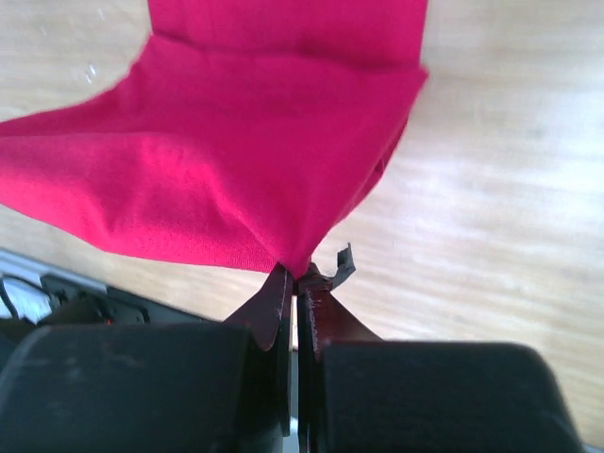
(1) From this vantage point, how far off is point (310, 234) (cm)?
Solution: 15.1
(2) Using depth, how far is point (536, 268) from point (310, 234) (cm)?
Solution: 19.8
(3) I'd like to know the distance between point (30, 368) and point (193, 75). Report lengths in cm.
Solution: 29.1
(4) For this photo, is point (30, 368) or point (193, 75) closer to the camera?
Solution: point (30, 368)
(5) For the log: distance between point (578, 58) and point (435, 121) (cm)?
Solution: 8.2
(6) What's the depth of point (382, 95) in this frame (cm)?
Solution: 23.2
